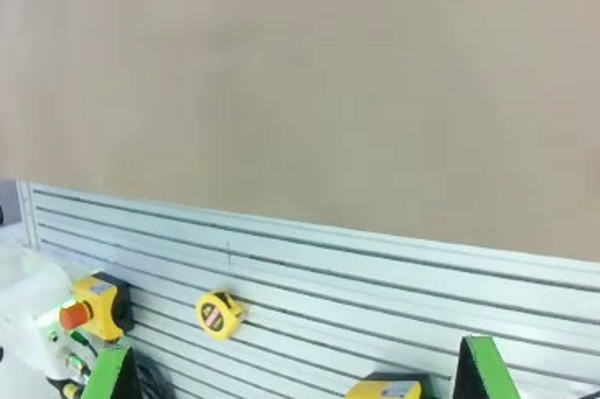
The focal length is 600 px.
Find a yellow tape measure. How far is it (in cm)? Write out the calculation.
Position in the image: (220, 314)
Opposite edges: (201, 297), (234, 330)
Apparent size = √((234 − 201)² + (330 − 297)²) = 47 px
True size ≈ 5.9 cm
Distance from the camera = focal length × true size / apparent size = 600 × 5.9 / 47 = 75.3 cm
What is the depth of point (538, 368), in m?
0.503
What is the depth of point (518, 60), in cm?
33.3
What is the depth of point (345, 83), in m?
0.409
